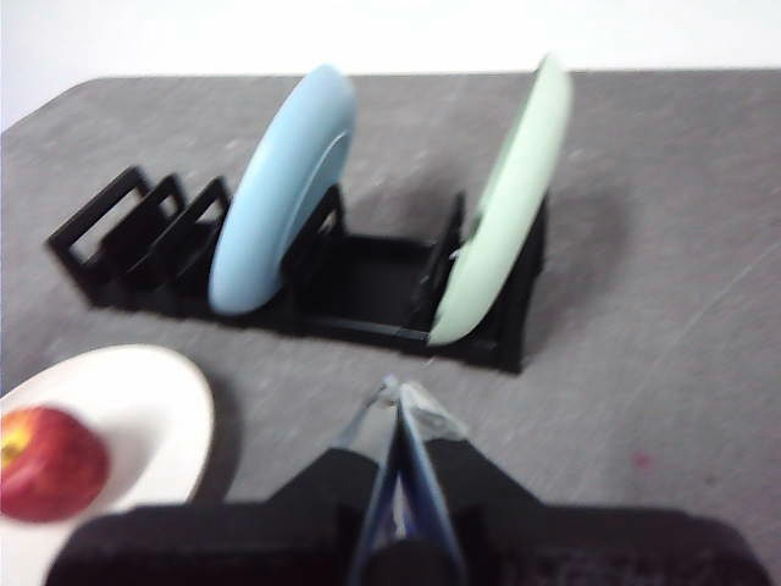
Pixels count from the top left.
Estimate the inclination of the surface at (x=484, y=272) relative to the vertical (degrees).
3
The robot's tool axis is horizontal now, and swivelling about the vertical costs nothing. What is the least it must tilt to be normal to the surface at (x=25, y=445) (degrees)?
82
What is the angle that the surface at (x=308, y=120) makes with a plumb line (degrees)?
10
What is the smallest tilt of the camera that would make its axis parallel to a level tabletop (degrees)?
44
